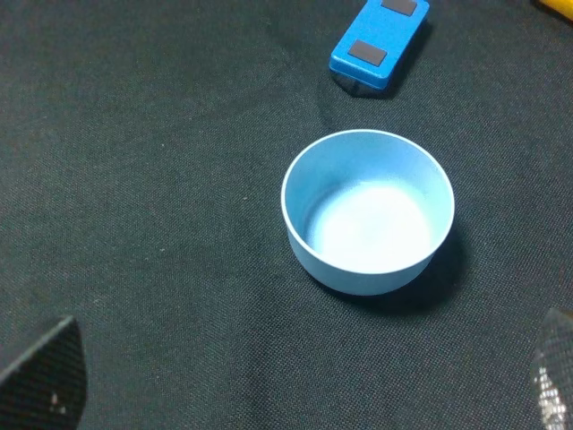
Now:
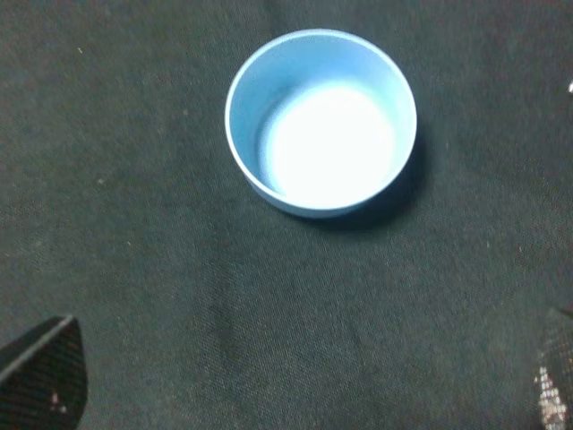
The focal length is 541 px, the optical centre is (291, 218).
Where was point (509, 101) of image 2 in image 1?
[544, 211]
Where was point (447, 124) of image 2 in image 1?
[484, 225]
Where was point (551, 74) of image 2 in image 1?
out of view
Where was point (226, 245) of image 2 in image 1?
[269, 317]
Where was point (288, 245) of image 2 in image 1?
[328, 322]
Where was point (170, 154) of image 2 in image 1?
[227, 232]
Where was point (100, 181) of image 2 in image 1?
[162, 250]
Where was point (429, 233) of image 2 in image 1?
[468, 323]
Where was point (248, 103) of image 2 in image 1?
[301, 190]
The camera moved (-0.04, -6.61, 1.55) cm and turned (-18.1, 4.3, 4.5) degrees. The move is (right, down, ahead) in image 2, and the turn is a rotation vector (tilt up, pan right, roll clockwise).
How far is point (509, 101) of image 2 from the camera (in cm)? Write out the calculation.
Match in image 1: (544, 211)
Lens distortion: small
With the camera's turn undone = (544, 211) rotated by (18.1, -4.3, -4.5) degrees = (501, 17)
Parallax in y = 17 - 101 = -84 px
Pixels from centre = 17 - 218 = -201 px
Depth = (focal length * move down - pixels from centre * move ahead) / parallax = (541 * (-6.61) - (-201) * 1.55) / (-84) = (-3576.01 - (-311.55)) / (-84) = -3264.46 / (-84) = 38.9 cm
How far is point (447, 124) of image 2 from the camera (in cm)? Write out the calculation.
Match in image 1: (484, 225)
Lens distortion: small
With the camera's turn undone = (484, 225) rotated by (18.1, -4.3, -4.5) degrees = (441, 37)
Parallax in y = 37 - 124 = -87 px
Pixels from centre = 37 - 218 = -181 px
Depth = (focal length * move down - pixels from centre * move ahead) / parallax = (541 * (-6.61) - (-181) * 1.55) / (-87) = (-3576.01 - (-280.55)) / (-87) = -3295.46 / (-87) = 37.9 cm
